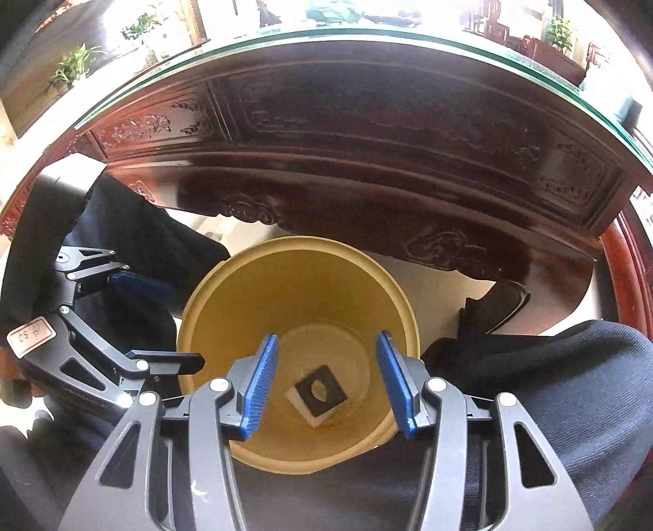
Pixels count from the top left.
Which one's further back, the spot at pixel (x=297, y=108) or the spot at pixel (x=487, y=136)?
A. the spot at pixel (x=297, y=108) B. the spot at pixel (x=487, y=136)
A. the spot at pixel (x=297, y=108)

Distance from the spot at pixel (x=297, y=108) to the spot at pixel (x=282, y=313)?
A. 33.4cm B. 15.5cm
A. 33.4cm

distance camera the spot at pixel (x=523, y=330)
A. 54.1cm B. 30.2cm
B. 30.2cm

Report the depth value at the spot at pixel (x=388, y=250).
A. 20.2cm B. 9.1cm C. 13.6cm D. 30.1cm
D. 30.1cm

